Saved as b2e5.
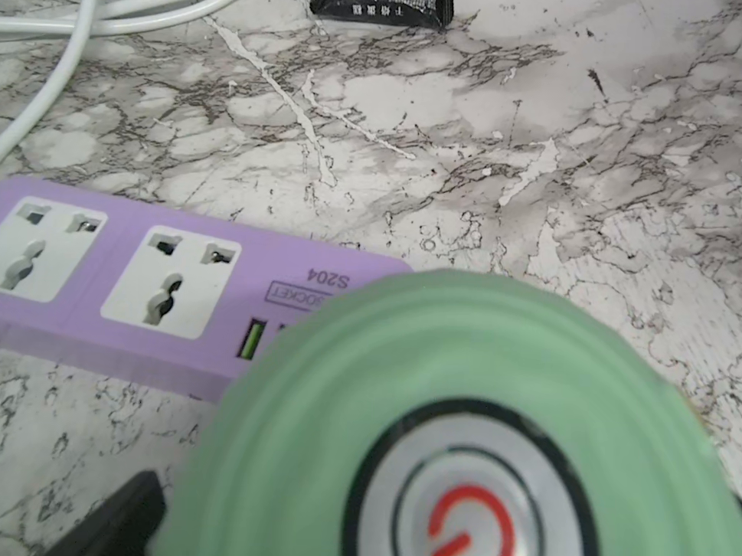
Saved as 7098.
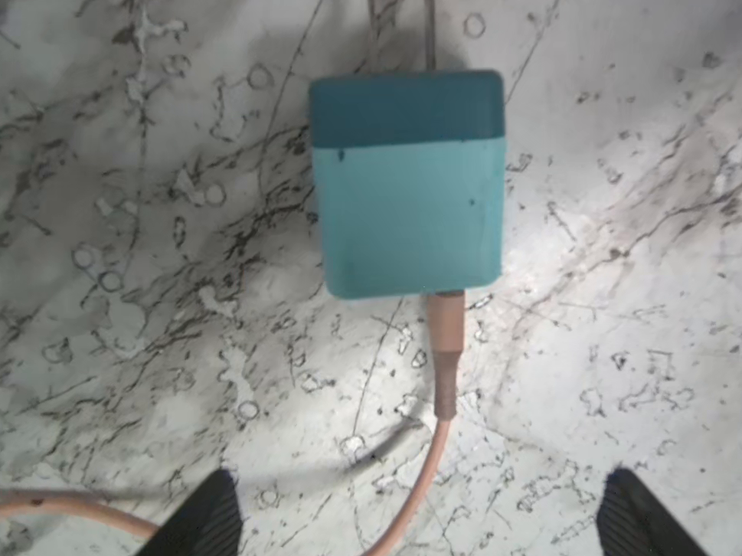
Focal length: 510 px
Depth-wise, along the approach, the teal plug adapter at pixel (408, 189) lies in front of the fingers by 2.9 centimeters.
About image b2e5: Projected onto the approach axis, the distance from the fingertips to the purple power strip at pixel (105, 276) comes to 7.1 centimeters.
